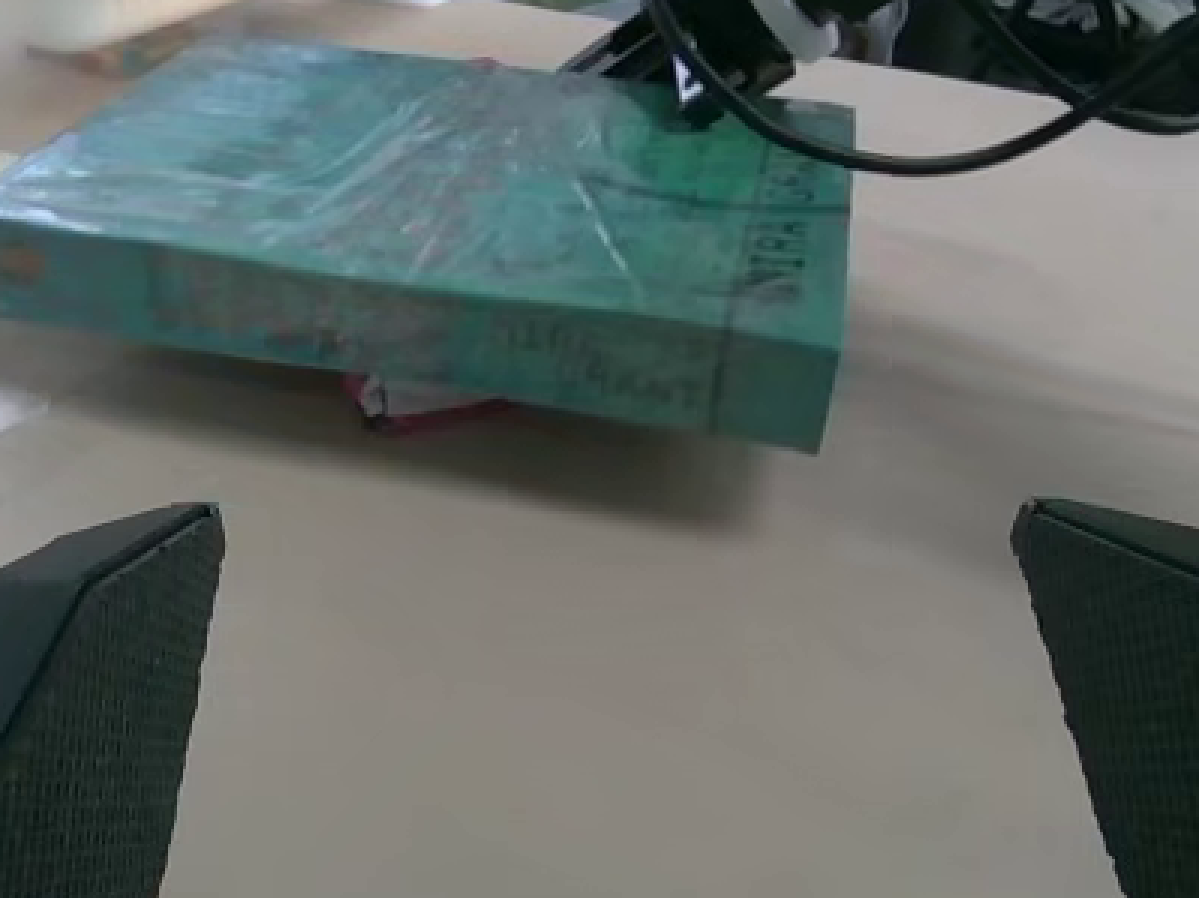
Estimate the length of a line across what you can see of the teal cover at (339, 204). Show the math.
Physical span ≈ 23.4 cm
Edges: (30, 153), (845, 288)
Span in pixels = √((845 - 30)² + (288 - 153)²) = 826 px
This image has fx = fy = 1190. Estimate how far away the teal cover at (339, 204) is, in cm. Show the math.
Distance from the camera = focal length × physical span / span in pixels = 1190 × 23.4 / 826 = 33.7 cm
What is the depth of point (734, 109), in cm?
37.0
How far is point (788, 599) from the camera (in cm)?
27.3
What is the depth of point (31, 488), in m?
0.29
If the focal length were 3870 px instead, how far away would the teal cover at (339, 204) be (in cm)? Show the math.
Distance from the camera = focal length × physical span / span in pixels = 3870 × 23.4 / 826 = 109.6 cm
